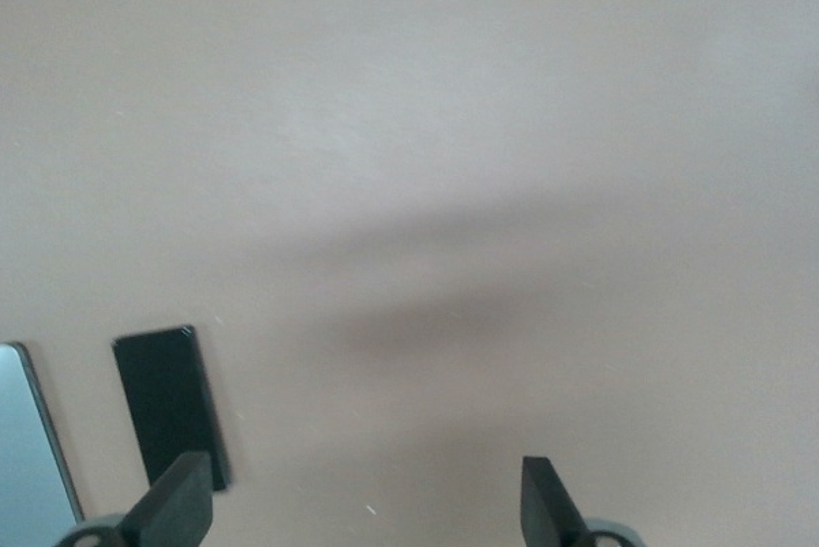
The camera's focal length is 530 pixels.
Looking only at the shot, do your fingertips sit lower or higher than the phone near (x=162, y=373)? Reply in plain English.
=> The fingertips are lower in the shot.
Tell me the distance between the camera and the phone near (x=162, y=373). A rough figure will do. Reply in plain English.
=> About 18 inches.
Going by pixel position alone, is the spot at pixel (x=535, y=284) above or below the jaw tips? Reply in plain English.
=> In the image, the spot at pixel (x=535, y=284) is above the jaw tips.
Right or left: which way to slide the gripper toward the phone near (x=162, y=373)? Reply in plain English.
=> Confirmed: left.
